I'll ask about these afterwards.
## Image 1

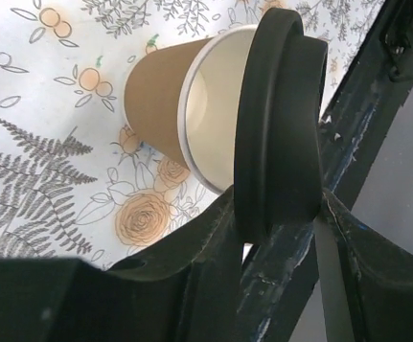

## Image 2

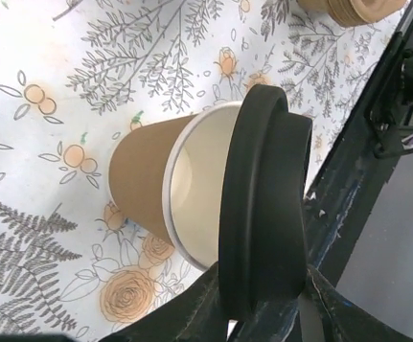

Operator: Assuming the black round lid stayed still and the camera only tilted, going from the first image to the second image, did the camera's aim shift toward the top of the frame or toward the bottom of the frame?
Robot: toward the top of the frame
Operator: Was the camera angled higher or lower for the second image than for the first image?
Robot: higher
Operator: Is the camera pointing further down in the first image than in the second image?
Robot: yes
